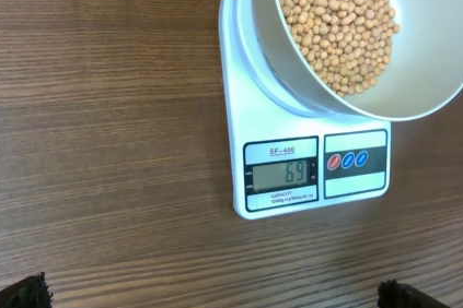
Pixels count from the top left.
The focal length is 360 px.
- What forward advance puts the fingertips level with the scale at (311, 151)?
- Roughly 197 millimetres ahead of the tips.
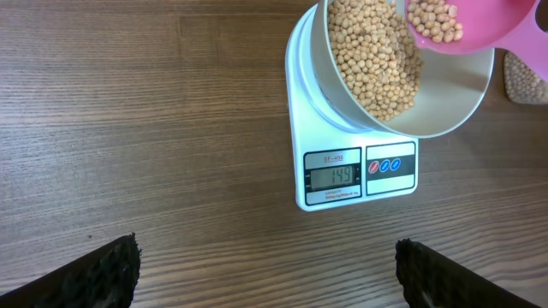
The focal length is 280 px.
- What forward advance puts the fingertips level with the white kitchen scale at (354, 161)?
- Roughly 190 millimetres ahead of the tips.
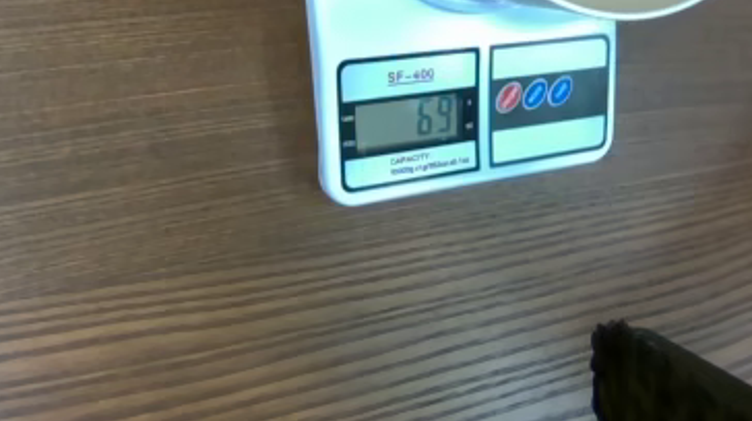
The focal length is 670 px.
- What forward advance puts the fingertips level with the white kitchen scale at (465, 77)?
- Roughly 197 millimetres ahead of the tips.
